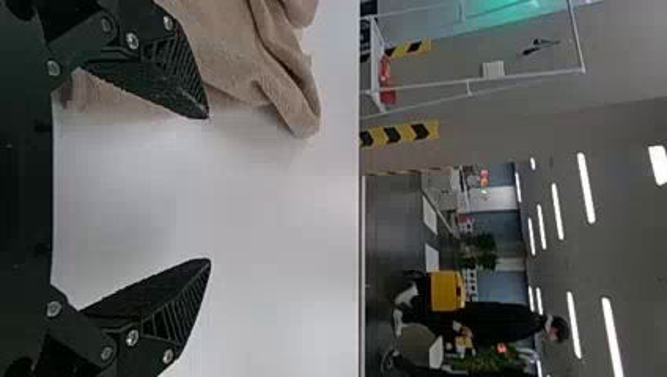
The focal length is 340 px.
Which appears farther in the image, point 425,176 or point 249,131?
point 425,176

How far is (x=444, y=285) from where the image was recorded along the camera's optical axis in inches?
152.66

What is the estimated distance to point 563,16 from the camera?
208.6 centimetres

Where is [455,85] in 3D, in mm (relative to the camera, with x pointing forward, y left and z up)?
(2241, -768, 669)

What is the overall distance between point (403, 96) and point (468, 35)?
59.4cm

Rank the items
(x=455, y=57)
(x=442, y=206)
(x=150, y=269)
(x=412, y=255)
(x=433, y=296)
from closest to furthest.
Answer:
1. (x=150, y=269)
2. (x=455, y=57)
3. (x=433, y=296)
4. (x=412, y=255)
5. (x=442, y=206)

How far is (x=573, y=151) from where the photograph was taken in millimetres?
2321

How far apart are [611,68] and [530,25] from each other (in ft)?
1.78

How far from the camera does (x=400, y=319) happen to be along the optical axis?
3.97 metres

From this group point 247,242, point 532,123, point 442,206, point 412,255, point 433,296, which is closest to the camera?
point 247,242

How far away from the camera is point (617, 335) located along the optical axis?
4.79m

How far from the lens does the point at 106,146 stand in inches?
8.69

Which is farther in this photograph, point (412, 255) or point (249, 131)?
point (412, 255)

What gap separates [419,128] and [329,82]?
5.911 feet

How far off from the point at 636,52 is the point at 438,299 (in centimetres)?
287.5

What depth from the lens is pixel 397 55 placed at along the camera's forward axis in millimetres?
2487

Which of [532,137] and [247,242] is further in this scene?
[532,137]

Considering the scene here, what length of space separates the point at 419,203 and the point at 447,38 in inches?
153.72

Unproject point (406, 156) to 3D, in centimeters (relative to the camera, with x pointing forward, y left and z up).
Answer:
(246.7, -49.0, 22.2)

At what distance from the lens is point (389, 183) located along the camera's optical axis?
411.0 centimetres

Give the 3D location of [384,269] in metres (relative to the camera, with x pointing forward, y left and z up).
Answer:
(3.611, -0.485, -0.872)

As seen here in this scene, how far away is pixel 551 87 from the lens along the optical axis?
6.506 ft

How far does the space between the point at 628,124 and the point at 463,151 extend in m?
0.91
